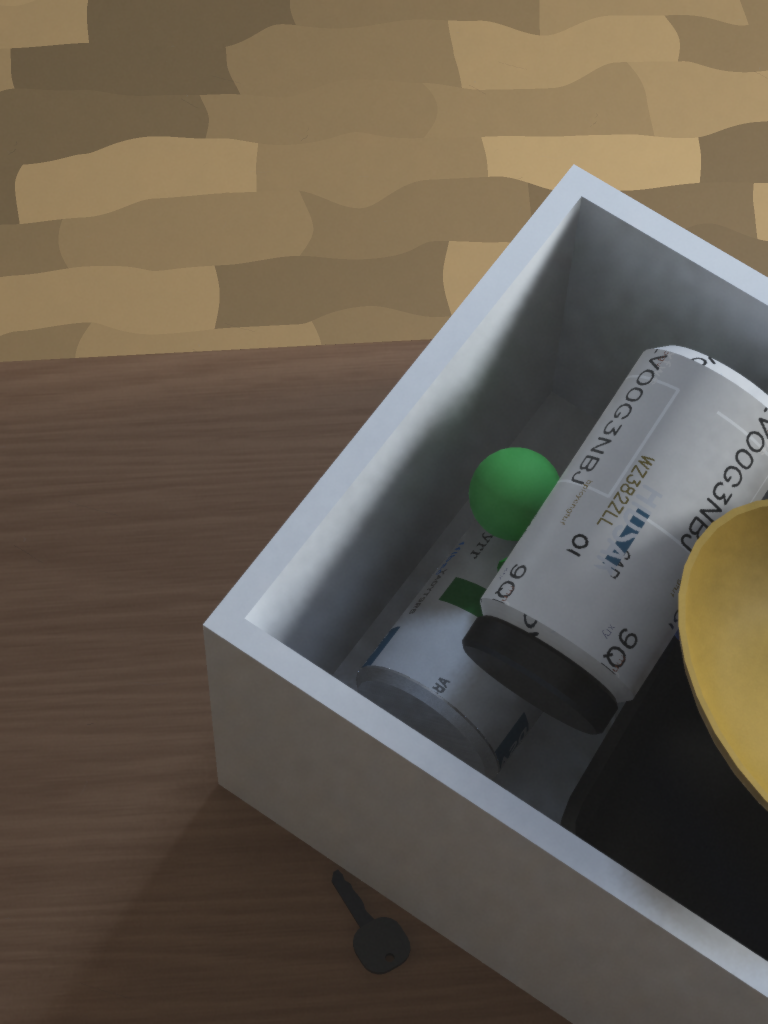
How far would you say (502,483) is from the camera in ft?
3.714

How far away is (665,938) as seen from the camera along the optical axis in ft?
3.258

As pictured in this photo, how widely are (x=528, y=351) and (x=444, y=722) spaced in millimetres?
175

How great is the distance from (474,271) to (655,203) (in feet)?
0.512

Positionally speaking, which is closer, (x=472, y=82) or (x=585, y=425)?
(x=585, y=425)

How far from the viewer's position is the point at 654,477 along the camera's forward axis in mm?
1065

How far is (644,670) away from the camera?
1.074 m

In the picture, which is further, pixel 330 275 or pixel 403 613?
pixel 330 275

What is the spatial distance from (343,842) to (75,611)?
17.5cm

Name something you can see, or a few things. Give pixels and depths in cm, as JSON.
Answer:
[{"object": "jar", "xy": [622, 538], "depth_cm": 106.1}, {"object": "key", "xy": [373, 933], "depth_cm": 115.7}]

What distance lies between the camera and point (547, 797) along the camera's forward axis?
3.891 ft

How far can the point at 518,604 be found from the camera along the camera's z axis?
1.062 meters

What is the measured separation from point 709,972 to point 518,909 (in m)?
0.103

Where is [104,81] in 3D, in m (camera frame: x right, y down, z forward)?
(-0.223, -0.343, 2.155)

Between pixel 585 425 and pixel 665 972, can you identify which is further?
pixel 585 425

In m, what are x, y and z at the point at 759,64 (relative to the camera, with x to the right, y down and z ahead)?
(0.302, -0.360, 2.175)

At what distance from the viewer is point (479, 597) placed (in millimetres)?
1148

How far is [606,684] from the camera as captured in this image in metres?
1.065
